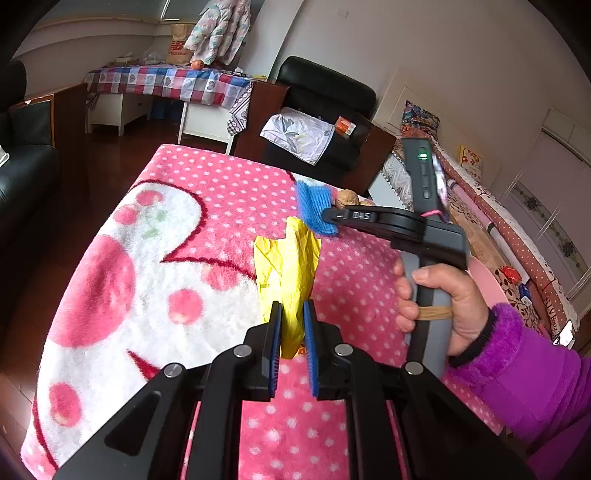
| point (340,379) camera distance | 7 cm |
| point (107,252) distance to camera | 15 cm |
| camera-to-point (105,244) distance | 15 cm |
